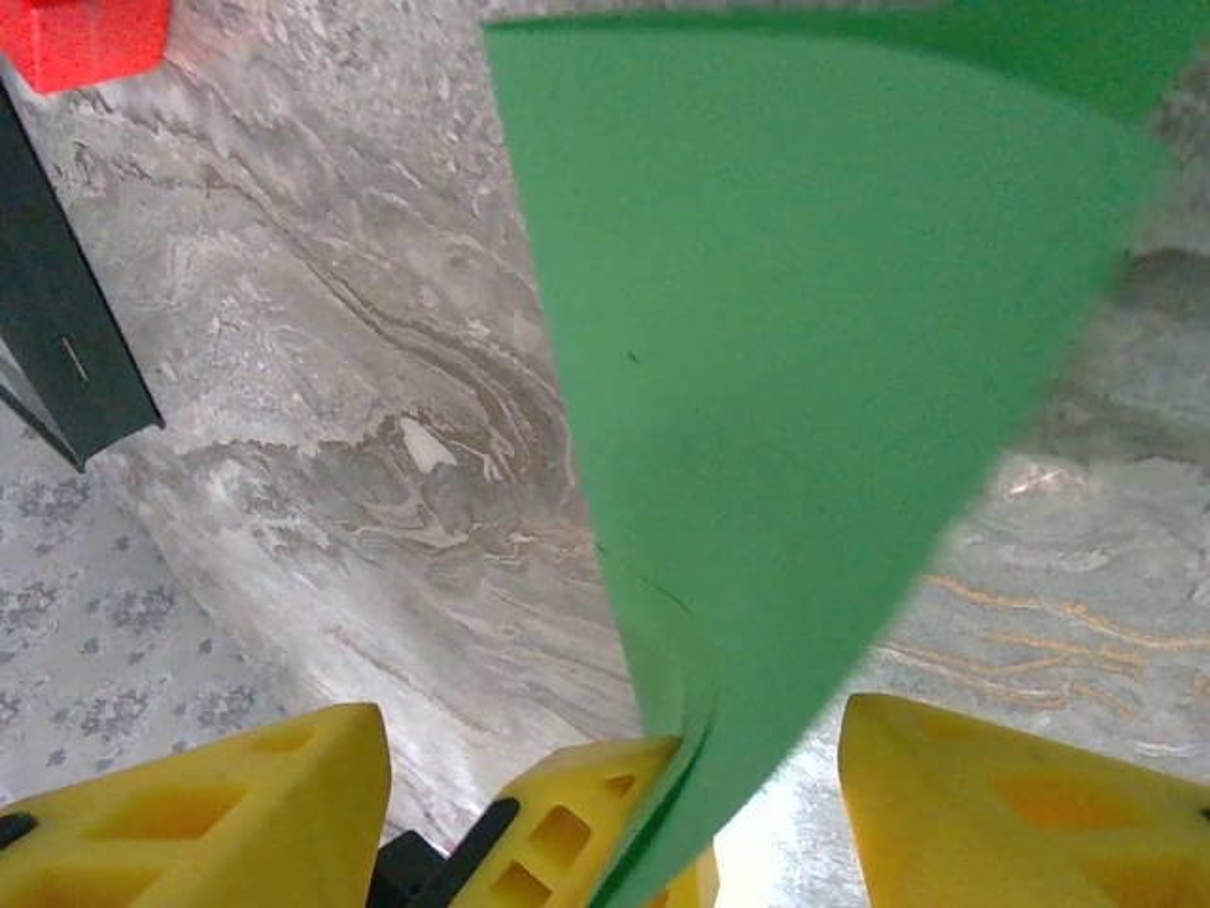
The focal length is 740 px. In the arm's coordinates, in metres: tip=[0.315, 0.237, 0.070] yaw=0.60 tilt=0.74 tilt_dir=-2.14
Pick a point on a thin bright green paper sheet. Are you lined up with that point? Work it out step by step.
Thin bright green paper sheet: pixel (825, 237)
Where the gripper would land if lowered vertically: (817, 501)
Offset right in the image: about -0.006 m
Offset up in the image: about 0.046 m
Image right, in the arm's axes = (cos(yaw), sin(yaw)) = (cos(0.60), sin(0.60)) = (0.825, 0.565)
Image up, in the arm's axes = (-sin(yaw), cos(yaw)) = (-0.565, 0.825)
Move = offset right * image right + offset up * image up = -0.006 * (0.825, 0.565) + 0.046 * (-0.565, 0.825) = (-0.031, 0.035) m
Goal = tip + move = (0.315, 0.237) + (-0.031, 0.035) = (0.284, 0.272) m
Length of the move = sqrt((-0.031)^2 + 0.035^2) = 0.047 m
Lined up (within 0.02 m)? 0.047 >= 0.02, so no
